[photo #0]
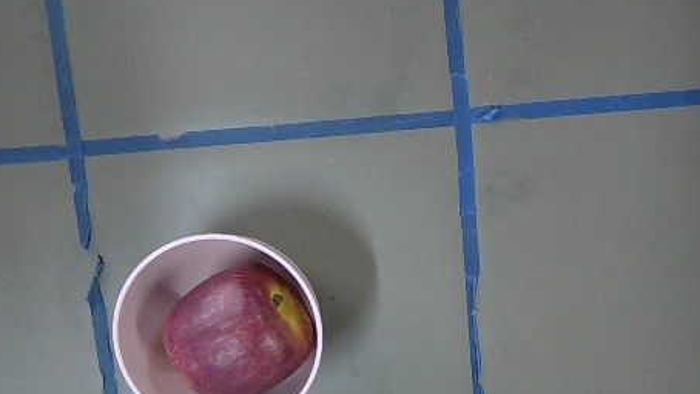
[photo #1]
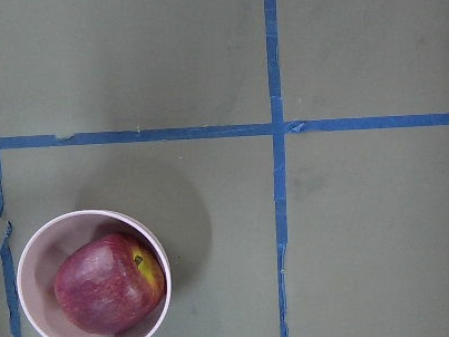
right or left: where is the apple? left
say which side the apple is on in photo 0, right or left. left
